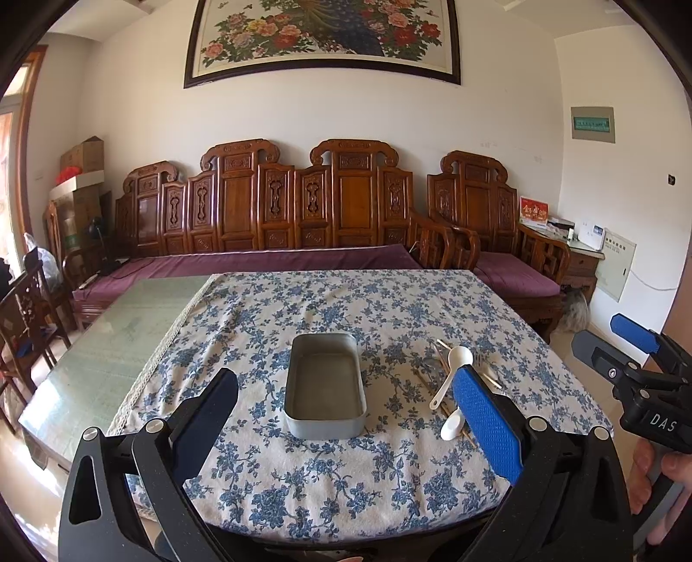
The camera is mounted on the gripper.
The point at column 551, row 220 sits 1502 millimeters from the camera.
The point at column 329, row 308 sits 713 millimeters from the camera.
The point at column 533, row 346 sits 551 millimeters from the camera.
The point at column 345, row 107 sits 1318 millimeters from the camera.
